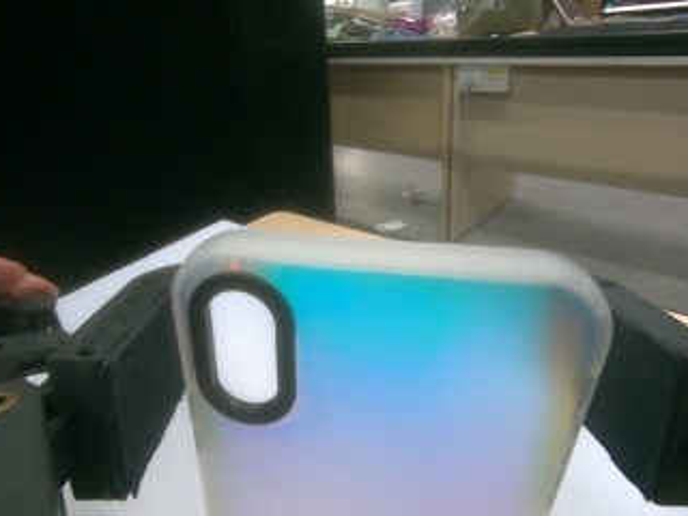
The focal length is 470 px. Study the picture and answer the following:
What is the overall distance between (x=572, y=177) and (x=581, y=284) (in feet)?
5.38

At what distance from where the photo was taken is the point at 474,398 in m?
0.08

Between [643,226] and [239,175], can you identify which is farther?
[643,226]

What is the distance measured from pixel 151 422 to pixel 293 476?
0.091ft

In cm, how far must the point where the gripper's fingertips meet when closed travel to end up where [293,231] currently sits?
51.4

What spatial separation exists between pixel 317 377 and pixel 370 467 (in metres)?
0.02

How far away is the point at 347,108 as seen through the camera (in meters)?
1.94

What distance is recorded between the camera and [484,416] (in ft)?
0.26

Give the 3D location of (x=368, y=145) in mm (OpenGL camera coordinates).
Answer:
(101, 471, -1960)

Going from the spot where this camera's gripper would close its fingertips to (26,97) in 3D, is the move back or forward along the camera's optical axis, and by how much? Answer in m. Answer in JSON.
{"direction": "forward", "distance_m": 0.719}

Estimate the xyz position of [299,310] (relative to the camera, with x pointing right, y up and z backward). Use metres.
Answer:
(-0.007, -0.008, -0.072)

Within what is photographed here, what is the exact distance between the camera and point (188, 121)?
129.7cm

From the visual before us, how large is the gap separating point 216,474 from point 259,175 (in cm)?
156.6

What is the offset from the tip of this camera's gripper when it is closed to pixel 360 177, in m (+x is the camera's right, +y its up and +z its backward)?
(0.084, 0.463, -2.546)

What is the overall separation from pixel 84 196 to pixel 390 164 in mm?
2060

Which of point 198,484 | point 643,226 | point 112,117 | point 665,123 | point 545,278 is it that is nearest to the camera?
point 545,278

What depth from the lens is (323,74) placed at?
134.6cm

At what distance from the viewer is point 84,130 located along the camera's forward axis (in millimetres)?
964

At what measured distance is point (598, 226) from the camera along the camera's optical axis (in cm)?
194.1

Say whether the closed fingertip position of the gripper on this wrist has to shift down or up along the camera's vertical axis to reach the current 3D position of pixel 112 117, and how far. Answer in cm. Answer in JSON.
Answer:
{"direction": "up", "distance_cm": 32.9}

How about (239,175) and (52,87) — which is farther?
(239,175)

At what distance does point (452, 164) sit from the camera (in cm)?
175.4

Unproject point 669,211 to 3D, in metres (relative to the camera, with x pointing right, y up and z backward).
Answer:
(1.368, 0.195, -2.012)

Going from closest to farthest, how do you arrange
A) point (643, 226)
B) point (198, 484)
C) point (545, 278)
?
point (545, 278), point (198, 484), point (643, 226)

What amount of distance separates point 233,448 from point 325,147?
1.42 meters

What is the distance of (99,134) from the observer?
100.8 centimetres
